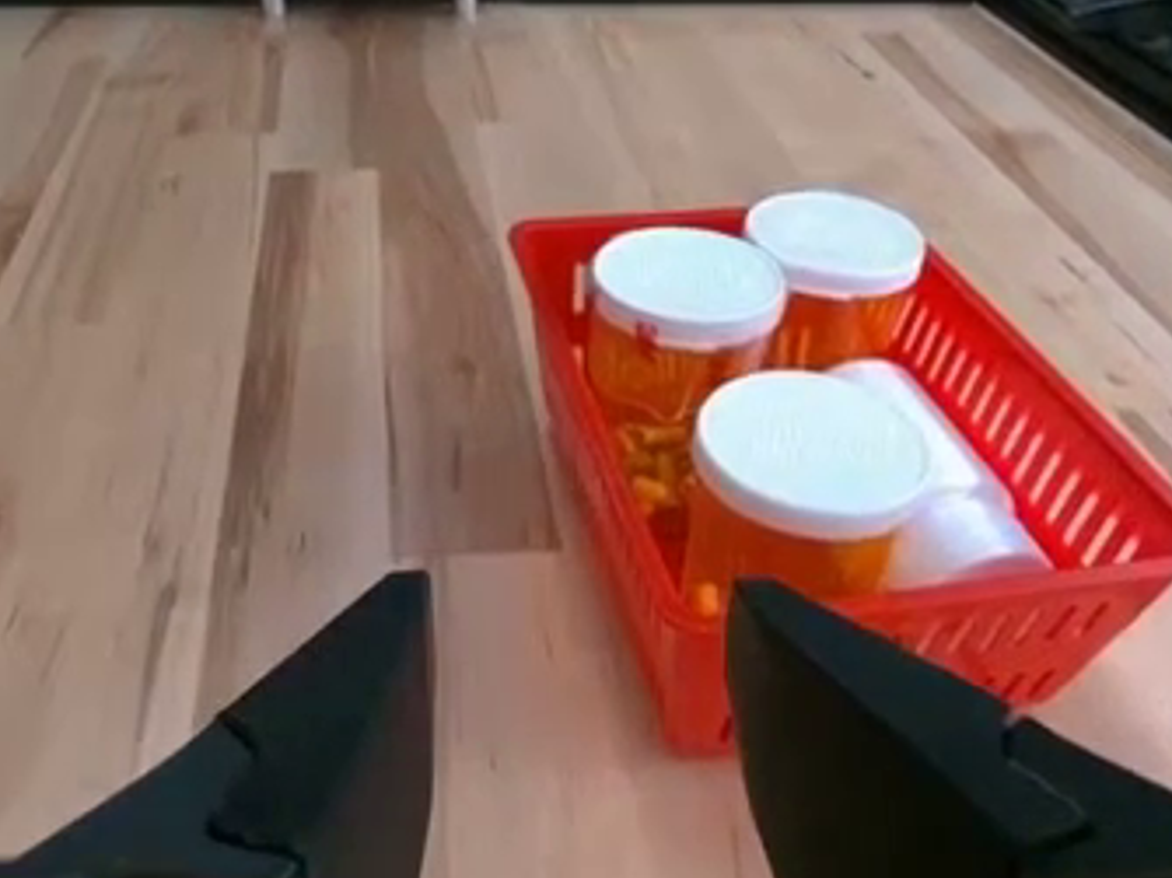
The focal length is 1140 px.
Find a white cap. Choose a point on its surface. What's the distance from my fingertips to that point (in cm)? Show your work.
Where the fingertips would meet: pixel (599, 618), depth ≈ 10.9 cm
White cap: pixel (806, 449), depth ≈ 21.8 cm
Ahead = object depth - fingertip depth = 21.8 - 10.9 = 10.9 cm
Right of the fingertips ≈ 5.0 cm
Down from the fingertips ≈ -1.4 cm
Straight-line distance = √(ahead² + right² + down²) = √(10.9² + 5.0² + (-1.4)²) = 12.1 cm
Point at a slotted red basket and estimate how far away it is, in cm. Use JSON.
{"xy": [1009, 631], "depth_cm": 21.7}
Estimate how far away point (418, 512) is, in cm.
30.2
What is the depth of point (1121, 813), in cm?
6.2
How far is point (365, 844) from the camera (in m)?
0.073
